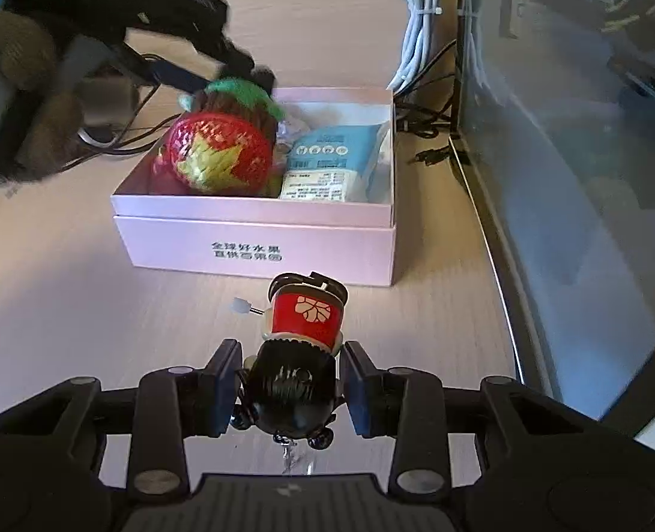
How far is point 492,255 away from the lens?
11.69 inches

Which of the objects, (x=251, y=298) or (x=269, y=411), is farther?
(x=251, y=298)

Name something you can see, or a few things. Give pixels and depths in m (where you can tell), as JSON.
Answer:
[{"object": "tabletop", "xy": [41, 319], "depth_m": 0.296}, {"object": "pink box", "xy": [257, 247], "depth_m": 0.302}, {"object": "big glass computer case", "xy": [612, 110]}, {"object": "little wind-up doll", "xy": [302, 319], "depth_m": 0.127}, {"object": "knitted strawberry toy", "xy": [221, 150], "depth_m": 0.279}]

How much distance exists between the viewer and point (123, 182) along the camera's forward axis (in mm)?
299

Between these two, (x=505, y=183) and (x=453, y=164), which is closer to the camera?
(x=505, y=183)

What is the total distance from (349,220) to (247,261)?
0.082m

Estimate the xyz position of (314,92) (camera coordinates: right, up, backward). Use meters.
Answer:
(-0.011, 0.170, -0.415)

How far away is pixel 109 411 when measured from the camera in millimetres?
78

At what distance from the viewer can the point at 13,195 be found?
1.413 ft

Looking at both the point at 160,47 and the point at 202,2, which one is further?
the point at 160,47

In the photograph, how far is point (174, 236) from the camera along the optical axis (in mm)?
305

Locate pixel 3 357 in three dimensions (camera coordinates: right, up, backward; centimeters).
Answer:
(-24.0, -7.2, -26.6)

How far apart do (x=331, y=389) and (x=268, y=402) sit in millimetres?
18

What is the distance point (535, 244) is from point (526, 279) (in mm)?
24

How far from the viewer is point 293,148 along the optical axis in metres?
0.342

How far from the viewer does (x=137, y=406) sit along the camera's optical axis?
0.248 ft

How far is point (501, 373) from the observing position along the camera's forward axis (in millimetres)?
257

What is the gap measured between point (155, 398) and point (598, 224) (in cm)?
17.6
